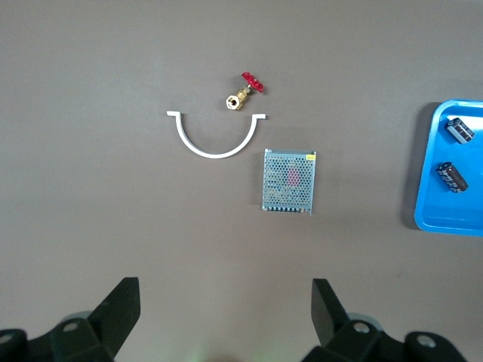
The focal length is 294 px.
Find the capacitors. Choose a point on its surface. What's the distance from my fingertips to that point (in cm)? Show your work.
Where the fingertips would meet: pixel (225, 294), depth ≈ 16.4 cm
Capacitors: pixel (453, 177), depth ≈ 57.6 cm
Forward = object depth - fingertip depth = 57.6 - 16.4 = 41.2 cm
Right of the fingertips ≈ 42.7 cm
Down from the fingertips ≈ -7.7 cm
Distance = √(forward² + right² + down²) = √(41.2² + 42.7² + (-7.7)²) = 59.8 cm
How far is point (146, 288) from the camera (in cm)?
67.8
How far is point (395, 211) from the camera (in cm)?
62.2
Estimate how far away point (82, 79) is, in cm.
60.2
